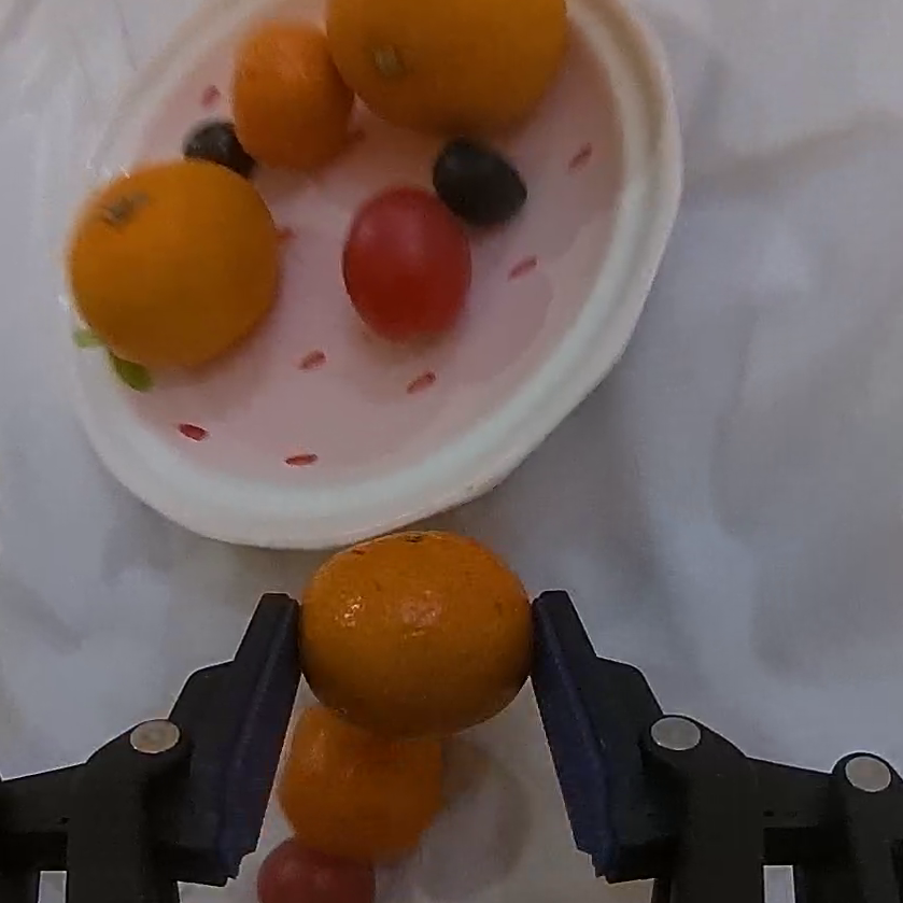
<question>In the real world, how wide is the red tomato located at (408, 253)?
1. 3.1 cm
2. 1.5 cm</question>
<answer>1</answer>
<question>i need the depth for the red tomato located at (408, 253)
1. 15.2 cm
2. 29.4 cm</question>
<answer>1</answer>
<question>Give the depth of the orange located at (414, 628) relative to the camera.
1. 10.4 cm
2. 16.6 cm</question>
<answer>1</answer>
